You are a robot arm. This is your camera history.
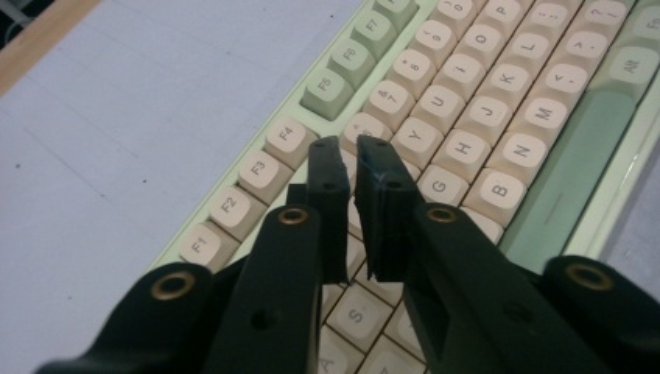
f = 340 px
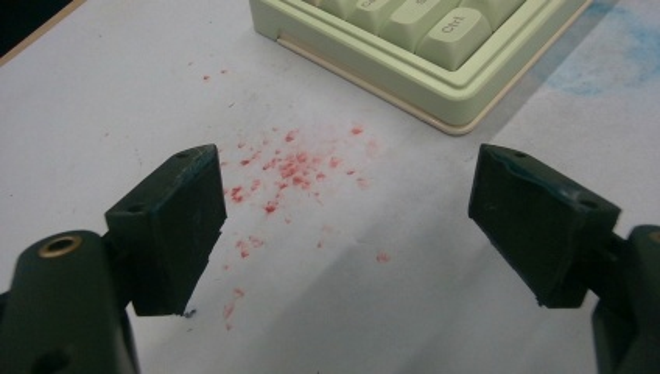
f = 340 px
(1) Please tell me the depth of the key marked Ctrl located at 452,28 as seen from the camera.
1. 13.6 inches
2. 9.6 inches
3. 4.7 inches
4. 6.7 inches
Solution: 3
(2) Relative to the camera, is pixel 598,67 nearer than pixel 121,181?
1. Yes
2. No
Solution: 1
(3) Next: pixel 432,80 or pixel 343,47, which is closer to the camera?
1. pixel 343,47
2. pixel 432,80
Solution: 2
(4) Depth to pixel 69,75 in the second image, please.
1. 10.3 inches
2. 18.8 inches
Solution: 1
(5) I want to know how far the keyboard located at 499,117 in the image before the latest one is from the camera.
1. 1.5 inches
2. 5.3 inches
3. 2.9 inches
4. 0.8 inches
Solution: 2
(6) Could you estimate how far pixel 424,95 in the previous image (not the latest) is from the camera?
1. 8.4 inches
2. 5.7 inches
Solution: 2
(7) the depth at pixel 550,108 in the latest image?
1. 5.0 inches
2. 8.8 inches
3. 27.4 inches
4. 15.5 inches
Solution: 1
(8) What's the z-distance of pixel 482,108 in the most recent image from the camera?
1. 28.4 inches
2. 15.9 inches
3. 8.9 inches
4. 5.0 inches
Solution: 4
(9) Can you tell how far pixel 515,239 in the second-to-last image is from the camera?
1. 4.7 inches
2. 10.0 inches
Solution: 1
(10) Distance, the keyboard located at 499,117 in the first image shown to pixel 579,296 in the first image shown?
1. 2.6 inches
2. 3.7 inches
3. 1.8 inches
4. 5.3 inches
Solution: 2
